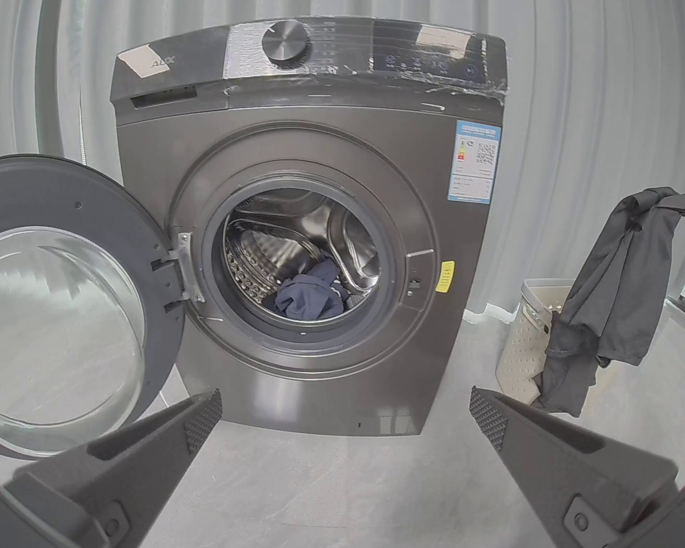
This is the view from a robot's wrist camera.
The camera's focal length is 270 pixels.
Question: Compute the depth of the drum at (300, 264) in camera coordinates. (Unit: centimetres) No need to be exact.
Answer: Approx. 74 centimetres

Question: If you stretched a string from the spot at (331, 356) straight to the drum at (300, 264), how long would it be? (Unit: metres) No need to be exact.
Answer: Approx. 0.32 metres

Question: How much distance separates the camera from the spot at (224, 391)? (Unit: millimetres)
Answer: Approx. 568 millimetres

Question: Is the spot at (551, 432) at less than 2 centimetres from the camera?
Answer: Nope

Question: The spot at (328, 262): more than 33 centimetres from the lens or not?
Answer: Yep

